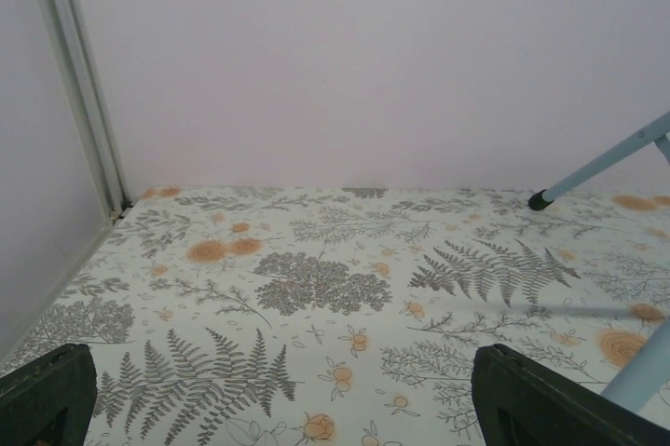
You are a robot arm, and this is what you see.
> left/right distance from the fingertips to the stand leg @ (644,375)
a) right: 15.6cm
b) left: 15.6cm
a
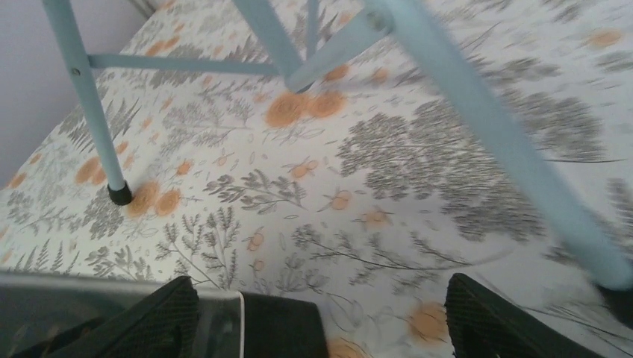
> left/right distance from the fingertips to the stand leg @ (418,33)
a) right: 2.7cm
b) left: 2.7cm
a
